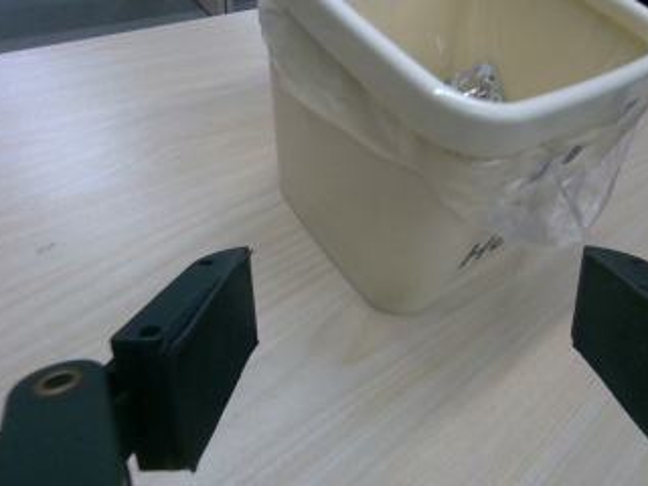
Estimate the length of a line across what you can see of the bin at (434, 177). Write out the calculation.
True size ≈ 18.8 cm
Edge pixels: (278, 156), (622, 156)
Size in pixels = 622 - 278 = 344 px
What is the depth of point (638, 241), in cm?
33.3
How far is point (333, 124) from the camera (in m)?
0.196
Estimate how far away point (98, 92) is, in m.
0.329
